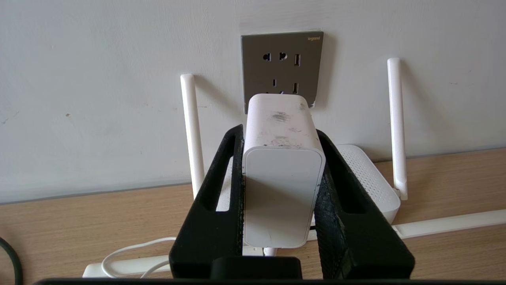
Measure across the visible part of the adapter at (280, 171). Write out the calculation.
True size ≈ 2.9 cm
Edges: (243, 171), (323, 171)
Apparent size = 323 - 243 = 80 px
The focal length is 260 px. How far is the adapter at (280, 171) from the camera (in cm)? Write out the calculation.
Distance from the camera = focal length · true size / apparent size = 260 · 2.9 / 80 = 9.4 cm
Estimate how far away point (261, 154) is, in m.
0.090
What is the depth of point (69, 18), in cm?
23.9
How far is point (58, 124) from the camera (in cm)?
29.0
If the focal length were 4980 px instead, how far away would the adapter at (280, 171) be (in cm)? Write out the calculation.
Distance from the camera = focal length · true size / apparent size = 4980 · 2.9 / 80 = 180.5 cm
